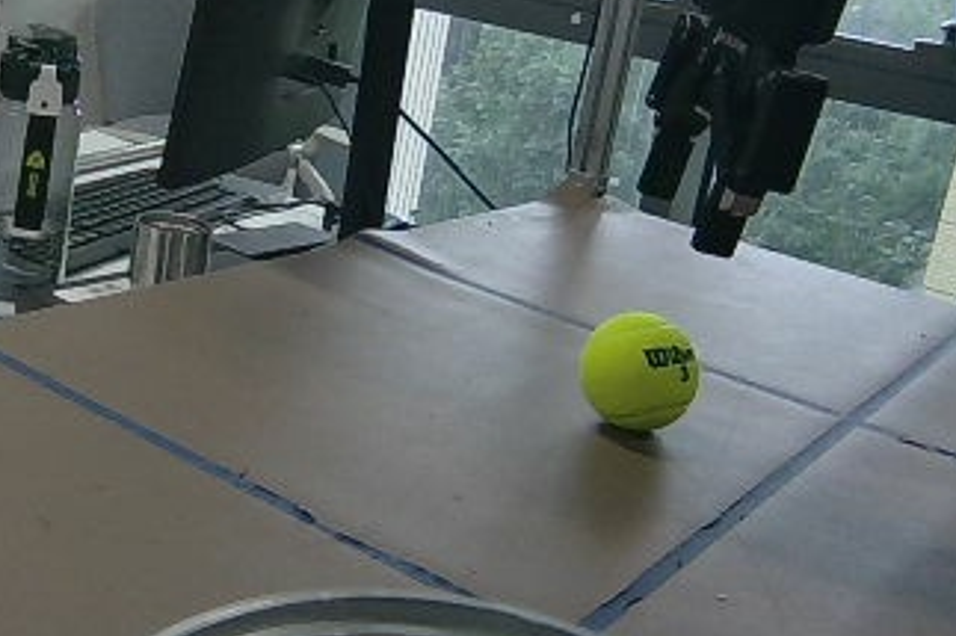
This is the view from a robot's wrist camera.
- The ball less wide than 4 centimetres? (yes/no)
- no
